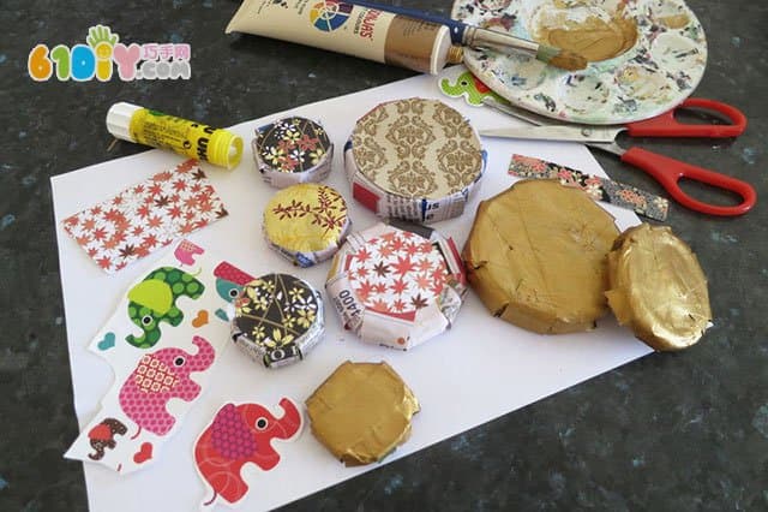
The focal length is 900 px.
The sticker sheet at (159,356) is at a depth of 18.8 inches.
The straight-line distance between the scissors at (641,155) and the glue stick at (174,135) is 11.2 inches.
The depth of point (211,436) is 18.1 inches.
In the real scene, the sticker sheet at (159,356) and the gold painted bottle cap at (541,256) are separated by 8.4 inches, point to point.
